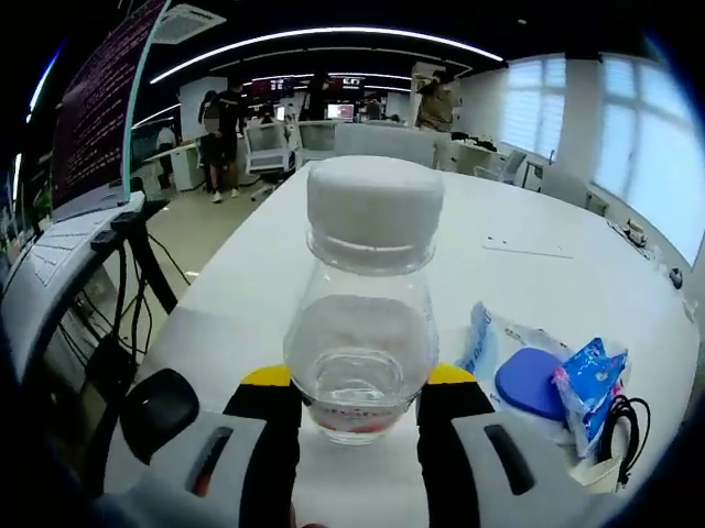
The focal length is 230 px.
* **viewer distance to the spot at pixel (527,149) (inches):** 103
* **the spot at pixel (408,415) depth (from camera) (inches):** 6
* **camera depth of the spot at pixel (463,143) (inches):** 102
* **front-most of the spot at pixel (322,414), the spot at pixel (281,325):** spot at pixel (322,414)
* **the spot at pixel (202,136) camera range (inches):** 85
